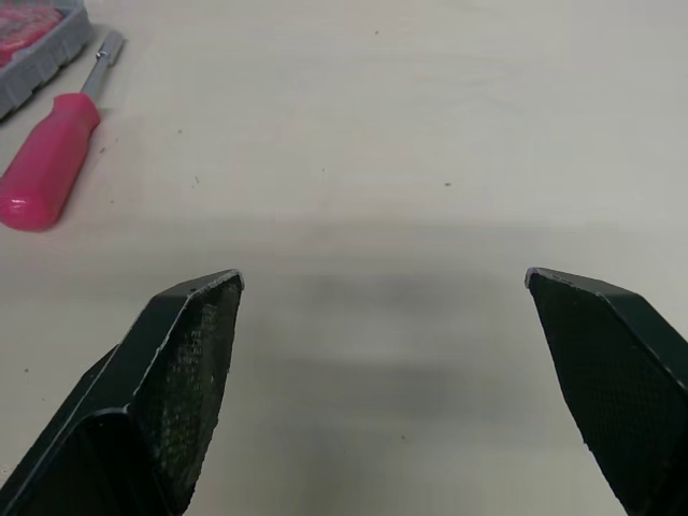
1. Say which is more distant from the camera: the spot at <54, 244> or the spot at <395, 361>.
the spot at <54, 244>
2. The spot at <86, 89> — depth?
23.7 cm
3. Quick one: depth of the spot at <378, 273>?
14.7 cm
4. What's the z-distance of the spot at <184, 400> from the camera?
6.7 cm
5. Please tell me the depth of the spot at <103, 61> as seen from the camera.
25.2 cm
